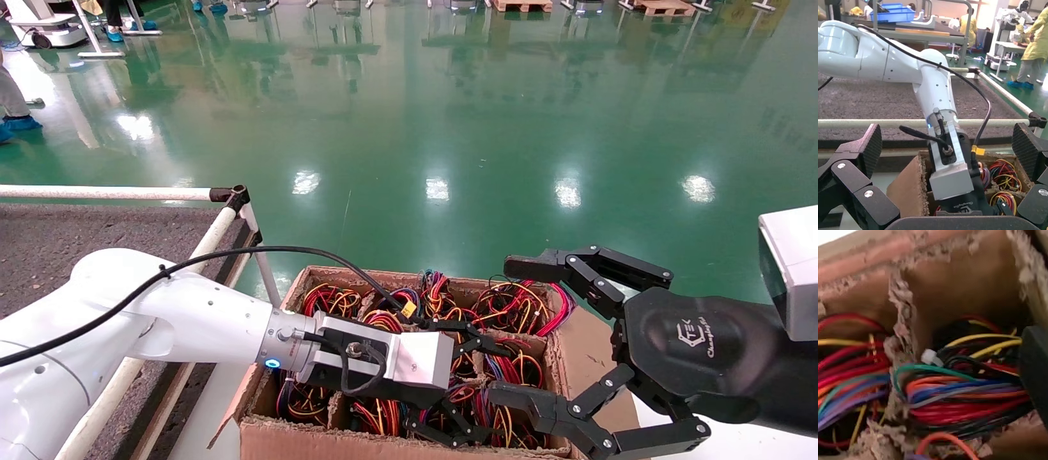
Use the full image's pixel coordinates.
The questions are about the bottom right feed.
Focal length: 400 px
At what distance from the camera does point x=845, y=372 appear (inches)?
Close to 7.3 in.
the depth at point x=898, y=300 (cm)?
Roughly 21.2 cm from the viewpoint.
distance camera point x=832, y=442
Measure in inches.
Looks like 7.5 in.
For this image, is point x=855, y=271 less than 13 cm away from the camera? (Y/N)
N
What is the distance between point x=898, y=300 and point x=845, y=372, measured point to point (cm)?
I'd say 5.0 cm.
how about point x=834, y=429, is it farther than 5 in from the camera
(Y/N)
Y
